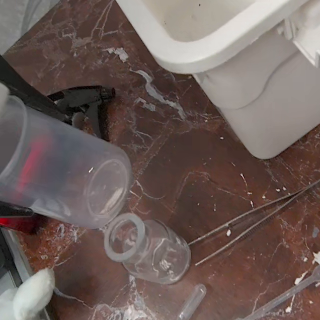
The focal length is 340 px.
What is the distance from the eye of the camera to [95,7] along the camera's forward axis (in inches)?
22.94

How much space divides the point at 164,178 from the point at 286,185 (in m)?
0.131

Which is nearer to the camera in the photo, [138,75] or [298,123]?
[298,123]

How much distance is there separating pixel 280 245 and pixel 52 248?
0.252 metres

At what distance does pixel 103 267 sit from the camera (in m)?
0.362

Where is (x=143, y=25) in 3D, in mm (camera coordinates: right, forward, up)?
(-8, 209, 75)

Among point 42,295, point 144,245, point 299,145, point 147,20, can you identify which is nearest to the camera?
point 147,20

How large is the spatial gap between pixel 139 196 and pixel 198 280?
112mm

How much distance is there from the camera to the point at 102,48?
0.524 m

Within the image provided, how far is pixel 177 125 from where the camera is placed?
0.395 m

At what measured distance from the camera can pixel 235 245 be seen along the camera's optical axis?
0.302 meters

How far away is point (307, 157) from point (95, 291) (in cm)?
24.0

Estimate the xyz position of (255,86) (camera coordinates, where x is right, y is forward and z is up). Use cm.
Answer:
(6.3, 21.8, 4.5)

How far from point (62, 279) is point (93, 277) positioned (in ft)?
0.129

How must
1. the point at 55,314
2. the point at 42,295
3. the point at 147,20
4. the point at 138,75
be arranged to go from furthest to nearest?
1. the point at 138,75
2. the point at 55,314
3. the point at 42,295
4. the point at 147,20

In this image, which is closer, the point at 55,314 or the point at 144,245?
the point at 144,245

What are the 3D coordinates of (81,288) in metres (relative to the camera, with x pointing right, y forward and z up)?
(-0.075, 0.365, -0.121)

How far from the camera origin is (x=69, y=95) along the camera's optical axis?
1.527ft

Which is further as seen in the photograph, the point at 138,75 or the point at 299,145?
the point at 138,75

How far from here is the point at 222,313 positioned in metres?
0.283

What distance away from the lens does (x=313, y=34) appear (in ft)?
0.614

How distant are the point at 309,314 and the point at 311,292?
0.015 metres

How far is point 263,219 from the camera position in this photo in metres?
0.288
